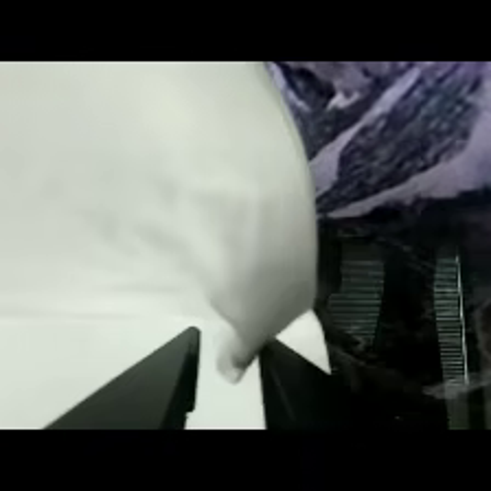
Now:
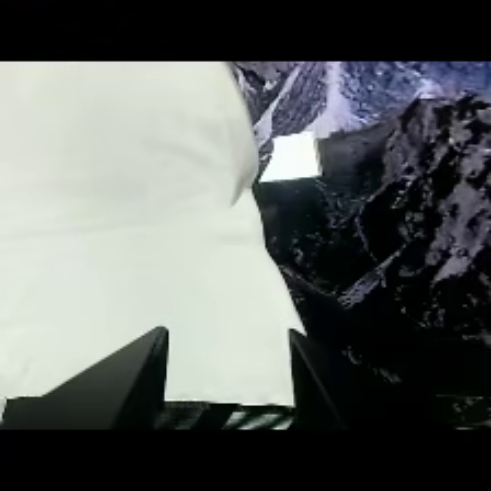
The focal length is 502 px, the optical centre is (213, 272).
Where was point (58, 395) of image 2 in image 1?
on the gripper
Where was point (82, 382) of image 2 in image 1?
on the gripper
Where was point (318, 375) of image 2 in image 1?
on the gripper
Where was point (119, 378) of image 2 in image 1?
on the gripper
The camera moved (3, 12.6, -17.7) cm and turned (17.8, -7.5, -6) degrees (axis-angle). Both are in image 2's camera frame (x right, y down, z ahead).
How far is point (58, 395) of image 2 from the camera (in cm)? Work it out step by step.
Match in image 1: it moves with the camera, so can't triangulate
Depth by eye ≈ 11.3 cm
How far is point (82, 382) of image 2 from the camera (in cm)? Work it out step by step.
Match in image 1: it moves with the camera, so can't triangulate
Depth by eye ≈ 12.1 cm
